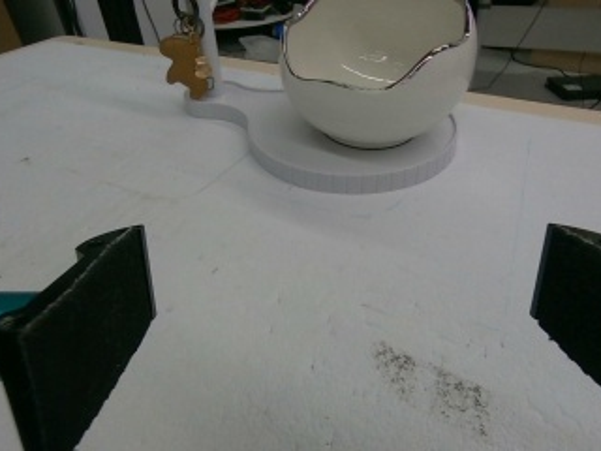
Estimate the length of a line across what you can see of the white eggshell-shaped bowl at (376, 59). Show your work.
Physical size ≈ 12.4 cm
Opposite edges: (280, 74), (472, 74)
Size in pixels = 472 - 280 = 192 px
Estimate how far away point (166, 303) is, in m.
0.213
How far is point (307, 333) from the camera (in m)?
0.195
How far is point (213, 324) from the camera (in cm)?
20.2
